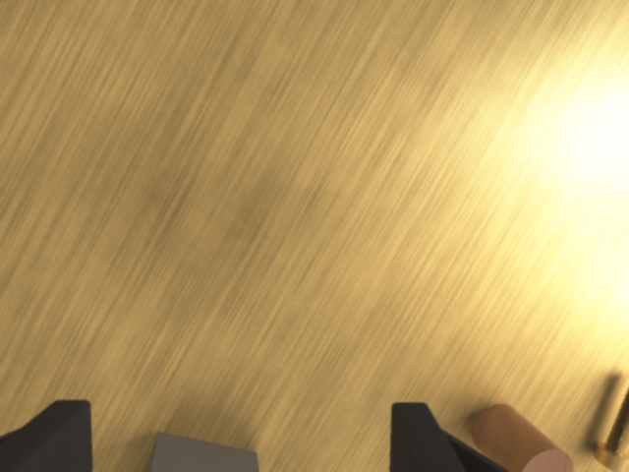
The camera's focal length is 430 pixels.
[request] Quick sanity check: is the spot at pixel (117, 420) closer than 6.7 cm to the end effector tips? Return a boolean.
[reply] false
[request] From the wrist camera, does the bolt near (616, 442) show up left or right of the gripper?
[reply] right
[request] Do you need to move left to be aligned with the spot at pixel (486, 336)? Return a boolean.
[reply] false
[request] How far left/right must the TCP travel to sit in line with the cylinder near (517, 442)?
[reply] right 12.0 cm
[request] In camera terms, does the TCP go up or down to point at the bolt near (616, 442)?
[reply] down
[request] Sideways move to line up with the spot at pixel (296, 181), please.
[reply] right 1.2 cm
